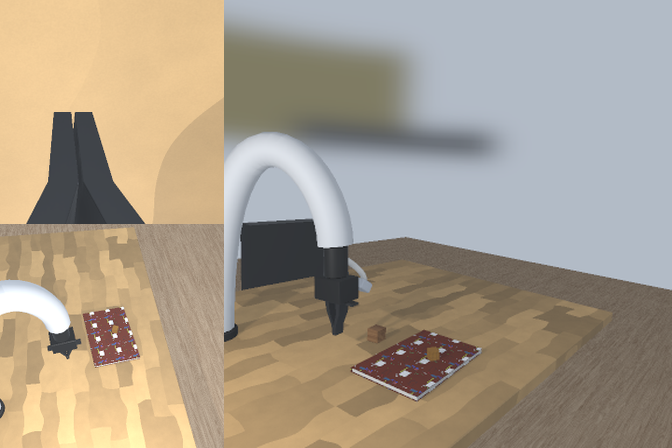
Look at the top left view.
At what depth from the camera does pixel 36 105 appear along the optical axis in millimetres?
155

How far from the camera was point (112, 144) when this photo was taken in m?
0.18

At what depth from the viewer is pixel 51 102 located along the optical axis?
15.6 centimetres

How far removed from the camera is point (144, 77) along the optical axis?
0.16 metres

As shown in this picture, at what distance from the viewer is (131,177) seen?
0.631 feet
